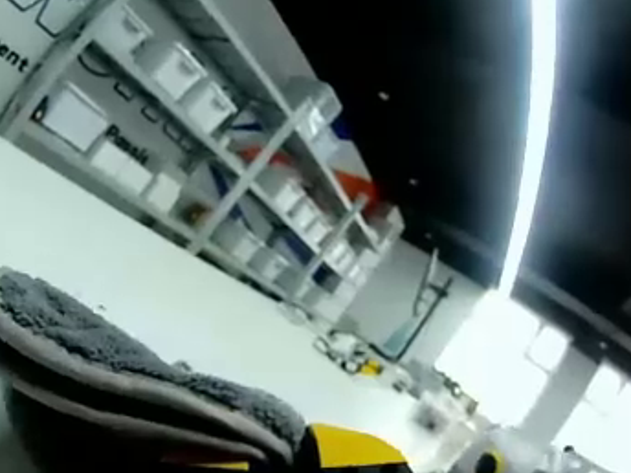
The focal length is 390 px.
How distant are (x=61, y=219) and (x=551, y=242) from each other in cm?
460.1

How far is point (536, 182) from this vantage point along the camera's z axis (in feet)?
8.894

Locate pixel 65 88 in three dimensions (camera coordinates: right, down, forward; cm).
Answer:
(-132.9, -82.6, 168.3)

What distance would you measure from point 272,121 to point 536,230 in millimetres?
3085

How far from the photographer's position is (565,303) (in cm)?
465.0

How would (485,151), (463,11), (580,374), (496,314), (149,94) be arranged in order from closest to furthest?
1. (463,11)
2. (149,94)
3. (485,151)
4. (580,374)
5. (496,314)

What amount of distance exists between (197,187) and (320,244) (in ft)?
4.742

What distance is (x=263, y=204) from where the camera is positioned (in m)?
3.871

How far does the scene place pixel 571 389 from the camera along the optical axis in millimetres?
4425

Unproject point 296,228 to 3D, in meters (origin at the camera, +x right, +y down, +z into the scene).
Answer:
(-0.176, -0.076, 3.572)

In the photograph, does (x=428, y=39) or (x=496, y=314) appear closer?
(x=428, y=39)

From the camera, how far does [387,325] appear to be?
5644mm

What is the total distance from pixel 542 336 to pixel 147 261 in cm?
586.3

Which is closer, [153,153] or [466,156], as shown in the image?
[153,153]

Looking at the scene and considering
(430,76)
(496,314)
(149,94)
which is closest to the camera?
(149,94)

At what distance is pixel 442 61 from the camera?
263.6 centimetres

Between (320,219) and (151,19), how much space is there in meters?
2.369

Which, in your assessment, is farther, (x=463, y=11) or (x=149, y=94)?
(x=149, y=94)

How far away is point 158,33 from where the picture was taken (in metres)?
2.238

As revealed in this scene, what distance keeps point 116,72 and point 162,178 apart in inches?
32.43

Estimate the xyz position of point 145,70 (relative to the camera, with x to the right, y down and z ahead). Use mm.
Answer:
(-893, -912, 1828)

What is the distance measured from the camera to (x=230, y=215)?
3.712m

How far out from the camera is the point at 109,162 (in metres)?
2.140
